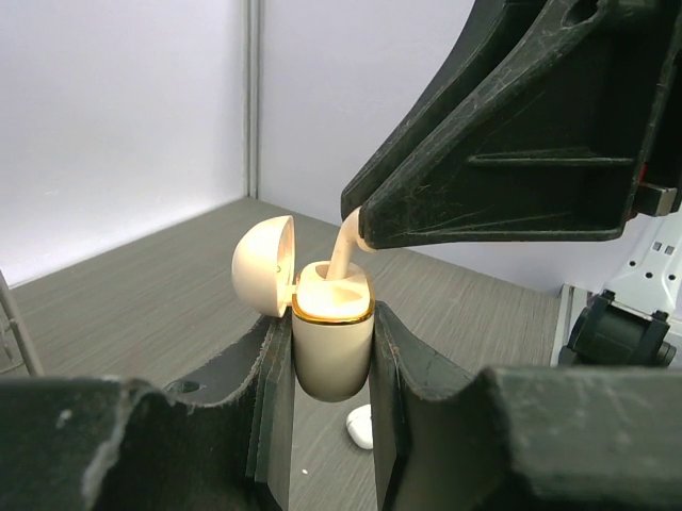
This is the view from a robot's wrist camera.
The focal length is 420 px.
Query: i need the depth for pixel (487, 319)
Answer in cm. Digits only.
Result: 64.7
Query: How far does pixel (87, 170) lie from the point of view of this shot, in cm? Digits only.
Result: 67.3
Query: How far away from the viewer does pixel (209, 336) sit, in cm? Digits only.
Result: 54.6
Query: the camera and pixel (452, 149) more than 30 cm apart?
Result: no
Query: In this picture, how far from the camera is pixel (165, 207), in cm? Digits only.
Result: 83.6
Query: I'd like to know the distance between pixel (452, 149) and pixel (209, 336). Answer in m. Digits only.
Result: 0.494
